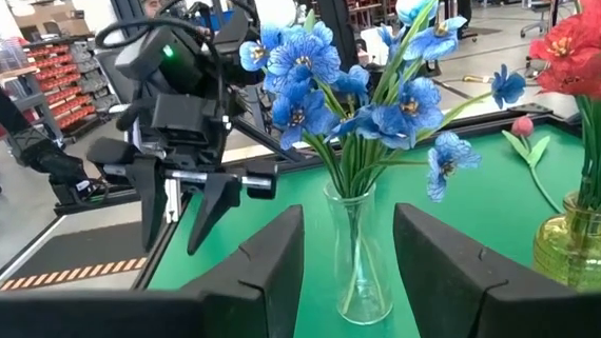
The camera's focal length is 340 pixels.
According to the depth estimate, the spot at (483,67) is 3.7 m from the camera.
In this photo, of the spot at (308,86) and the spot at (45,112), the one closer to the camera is the spot at (308,86).
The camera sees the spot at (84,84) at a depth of 4.3 m.
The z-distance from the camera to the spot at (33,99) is 3.6 m.
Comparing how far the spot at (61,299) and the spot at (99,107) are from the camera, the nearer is the spot at (61,299).
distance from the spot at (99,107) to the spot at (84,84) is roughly 0.3 m
